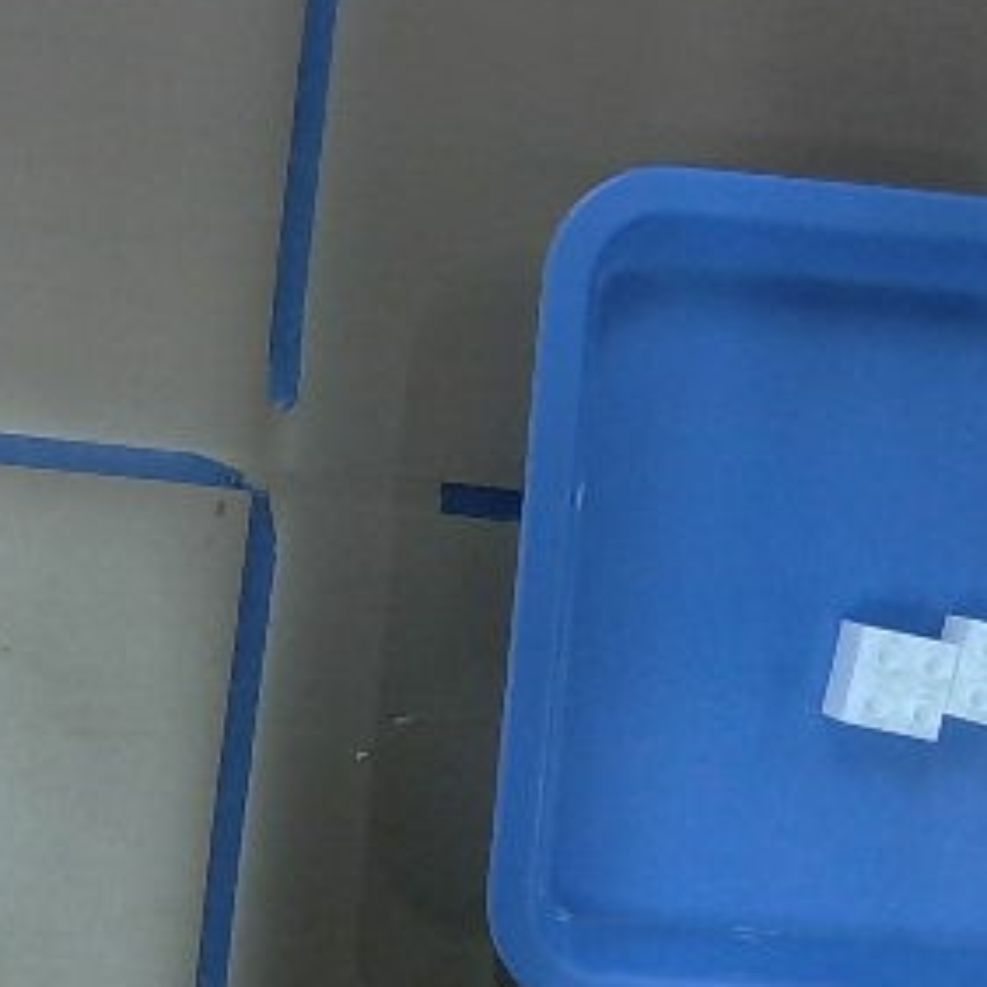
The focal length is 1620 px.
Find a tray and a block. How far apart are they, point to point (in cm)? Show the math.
Tray: pixel (880, 407), depth ≈ 53.6 cm
Block: pixel (890, 687), depth ≈ 52.2 cm
Difference across the image ≈ 9.1 cm
Depth difference = 53.6 − 52.2 = 1.4 cm
Straight-line distance = √(difference across the image² + depth difference²) = √(9.1² + 1.4²) = 9.2 cm
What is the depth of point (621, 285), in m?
0.528
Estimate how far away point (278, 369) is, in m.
0.527
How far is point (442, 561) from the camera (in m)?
0.533
